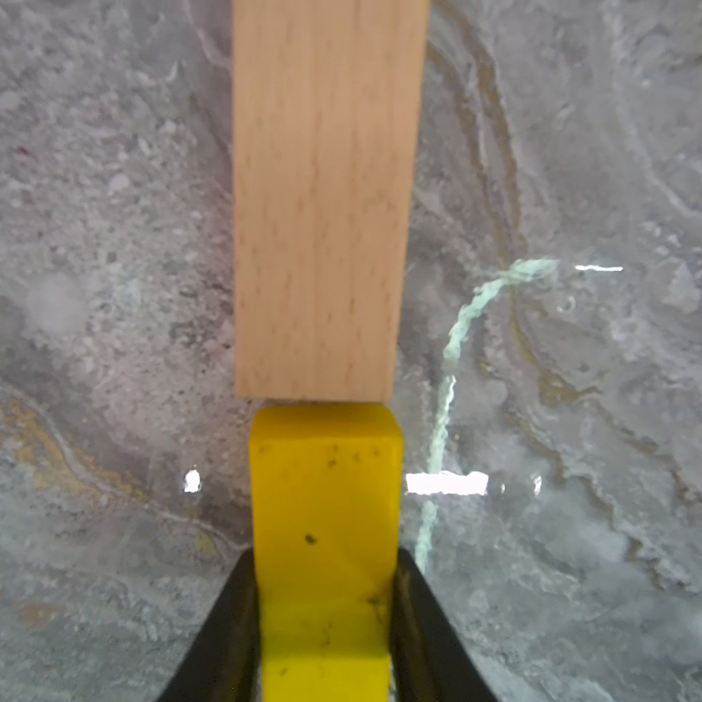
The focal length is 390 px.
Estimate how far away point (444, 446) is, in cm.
9.3
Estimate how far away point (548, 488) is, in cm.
9.8
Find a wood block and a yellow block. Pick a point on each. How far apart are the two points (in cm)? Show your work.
Wood block: pixel (328, 59), depth ≈ 5.9 cm
Yellow block: pixel (324, 451), depth ≈ 7.4 cm
Gap across the image ≈ 5.9 cm
Depth gap = 7.4 - 5.9 = 1.5 cm
Distance = √(gap across the image² + depth gap²) = √(5.9² + 1.5²) = 6.1 cm
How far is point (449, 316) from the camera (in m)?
0.085
